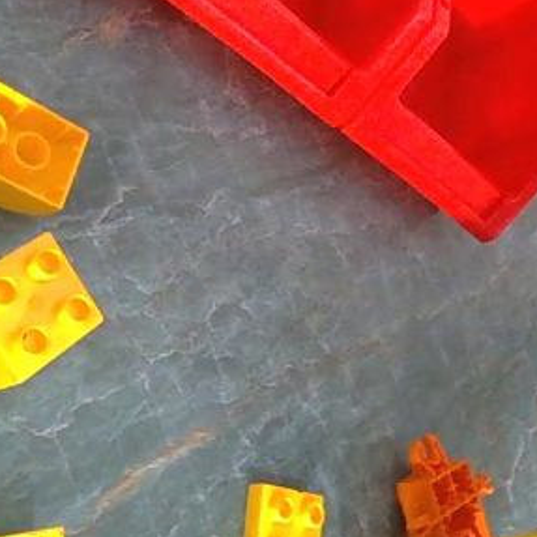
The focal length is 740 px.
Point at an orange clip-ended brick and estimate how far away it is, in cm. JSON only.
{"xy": [440, 494], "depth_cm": 32.1}
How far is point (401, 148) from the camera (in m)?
0.364
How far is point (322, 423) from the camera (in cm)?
31.6
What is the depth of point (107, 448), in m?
0.247
